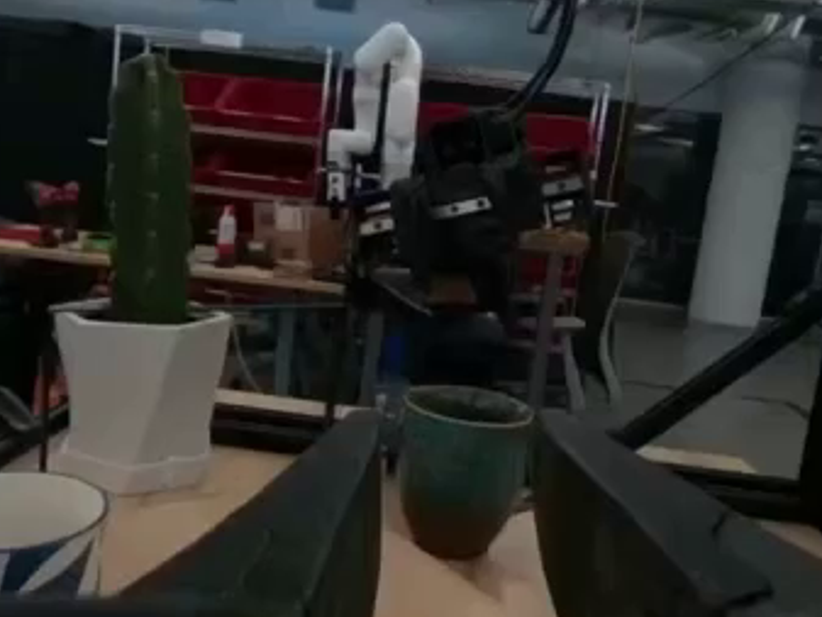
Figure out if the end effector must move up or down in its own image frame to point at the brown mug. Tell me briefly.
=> Down, in its own frame.
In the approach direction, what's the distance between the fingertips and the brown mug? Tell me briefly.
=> 33.1 centimetres or so.
